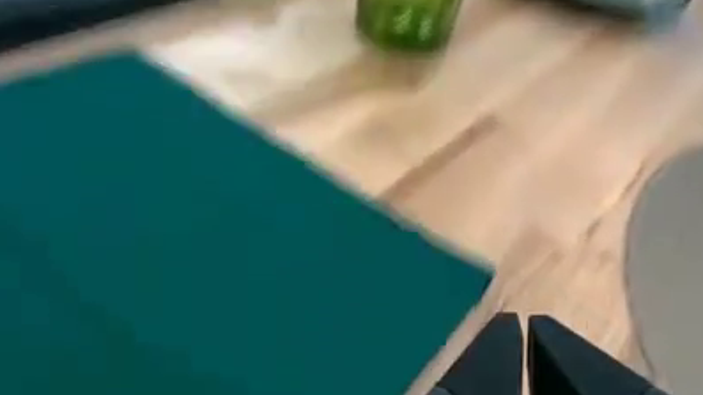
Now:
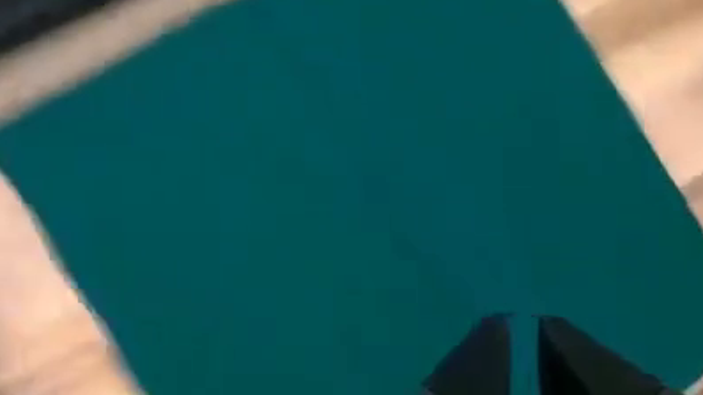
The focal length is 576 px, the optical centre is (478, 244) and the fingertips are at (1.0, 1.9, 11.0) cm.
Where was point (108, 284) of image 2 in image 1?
out of view
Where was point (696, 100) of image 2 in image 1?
[360, 149]
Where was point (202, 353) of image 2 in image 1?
out of view
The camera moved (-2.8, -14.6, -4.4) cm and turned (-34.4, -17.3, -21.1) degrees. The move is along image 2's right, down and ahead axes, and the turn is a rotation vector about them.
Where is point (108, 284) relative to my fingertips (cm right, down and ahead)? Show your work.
Same point in image 1: out of view, so can't triangulate
Depth by eye ≈ 22.1 cm
Right of the camera ≈ -14.4 cm
Down from the camera ≈ 1.5 cm
From the fingertips = (right, down, depth) - fingertips = (-14.4, 1.5, 22.1) - (1.0, 1.9, 11.0) = (-15.4, -0.4, 11.1) cm
Between the fingers? no
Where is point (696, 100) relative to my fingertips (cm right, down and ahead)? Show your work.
Same point in image 1: (360, 149)
Lens distortion: small
Corrected for the turn = (360, 149) rotated by (34.4, 17.3, 21.1) degrees = (667, -317)
Parallax in y = -317 - 100 = -417 px
Pixels from centre = -317 - 244 = -561 px
Depth = (focal length · move down - pixels from centre · move ahead) / parallax = (576 · (-14.6) - (-561) · (-4.4)) / (-417) = (-8409.6 - 2468.4) / (-417) = -10878 / (-417) = 26.1 cm
Right of the camera = (x - centre x) · depth / focal length = (696 - 478) · 26.1 / 576 = 9.9 cm
Down from the camera = (y - centre y) · depth / focal length = (100 - 244) · 26.1 / 576 = -6.5 cm
From the fingertips = (right, down, depth) - fingertips = (9.9, -6.5, 26.1) - (1.0, 1.9, 11.0) = (8.9, -8.4, 15.1) cm
Between the fingers? no
